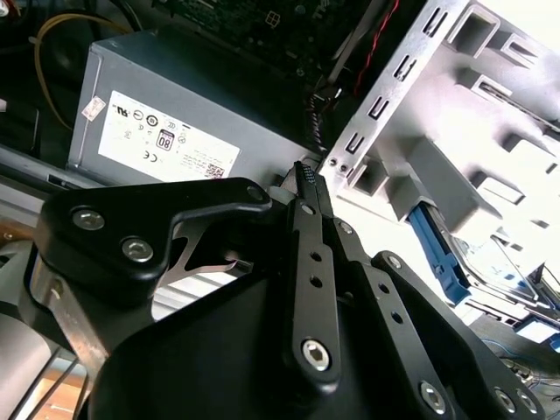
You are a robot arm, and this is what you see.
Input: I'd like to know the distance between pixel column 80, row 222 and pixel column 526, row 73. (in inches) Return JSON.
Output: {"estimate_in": 15.0}
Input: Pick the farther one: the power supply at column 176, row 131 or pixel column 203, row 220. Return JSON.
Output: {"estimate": "power supply at column 176, row 131"}
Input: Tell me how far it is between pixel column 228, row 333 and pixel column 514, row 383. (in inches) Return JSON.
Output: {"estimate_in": 2.6}
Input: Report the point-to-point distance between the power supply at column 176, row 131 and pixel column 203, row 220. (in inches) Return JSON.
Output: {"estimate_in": 4.8}
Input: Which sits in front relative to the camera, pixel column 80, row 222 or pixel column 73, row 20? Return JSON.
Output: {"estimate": "pixel column 80, row 222"}
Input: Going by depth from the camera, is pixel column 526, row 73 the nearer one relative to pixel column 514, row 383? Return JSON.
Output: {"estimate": false}
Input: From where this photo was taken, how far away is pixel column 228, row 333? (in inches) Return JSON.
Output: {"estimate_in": 2.7}
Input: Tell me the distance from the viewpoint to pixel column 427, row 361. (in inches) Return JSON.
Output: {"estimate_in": 2.8}
